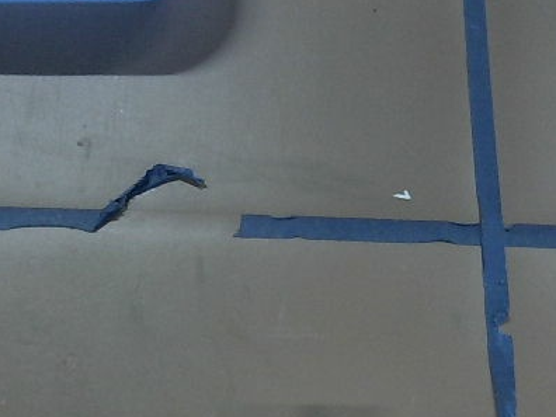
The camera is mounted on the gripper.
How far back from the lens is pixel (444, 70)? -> roughly 0.292 m
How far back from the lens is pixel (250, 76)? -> roughly 0.290 m
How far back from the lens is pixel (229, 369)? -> roughly 0.246 m
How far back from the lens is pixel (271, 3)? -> roughly 0.304 m
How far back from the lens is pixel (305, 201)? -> roughly 0.270 m
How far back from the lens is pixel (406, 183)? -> roughly 0.274 m
